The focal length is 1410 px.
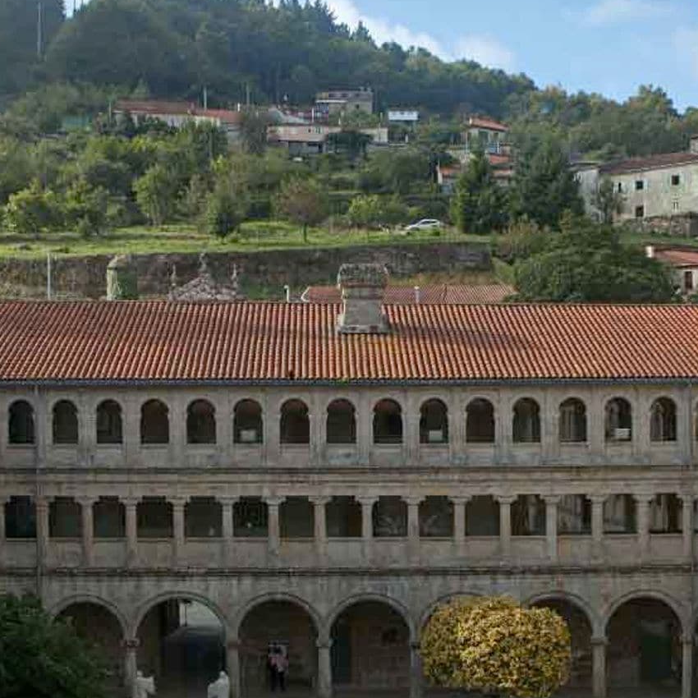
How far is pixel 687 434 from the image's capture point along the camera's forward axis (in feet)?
148

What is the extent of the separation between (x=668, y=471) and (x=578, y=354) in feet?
15.5

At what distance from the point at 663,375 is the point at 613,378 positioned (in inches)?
64.1

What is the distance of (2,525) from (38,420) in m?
3.59

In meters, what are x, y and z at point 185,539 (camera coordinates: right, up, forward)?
(-5.20, -6.10, 44.93)

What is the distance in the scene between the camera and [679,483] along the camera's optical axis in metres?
45.2

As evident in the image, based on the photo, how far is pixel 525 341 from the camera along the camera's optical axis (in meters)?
46.8

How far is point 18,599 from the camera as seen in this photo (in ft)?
121

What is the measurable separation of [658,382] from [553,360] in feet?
11.1

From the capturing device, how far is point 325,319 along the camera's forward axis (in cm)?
4847

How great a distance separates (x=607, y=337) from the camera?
4708cm

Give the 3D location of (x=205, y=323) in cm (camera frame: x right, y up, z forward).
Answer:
(-486, 85, 4776)

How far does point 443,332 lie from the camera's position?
47653 mm

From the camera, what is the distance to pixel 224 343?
1822 inches

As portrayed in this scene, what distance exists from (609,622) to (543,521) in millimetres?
4301

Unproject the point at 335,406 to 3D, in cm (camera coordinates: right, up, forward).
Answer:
(-44, -190, 4615)

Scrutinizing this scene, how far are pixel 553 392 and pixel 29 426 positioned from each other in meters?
16.8

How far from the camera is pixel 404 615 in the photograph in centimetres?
4494
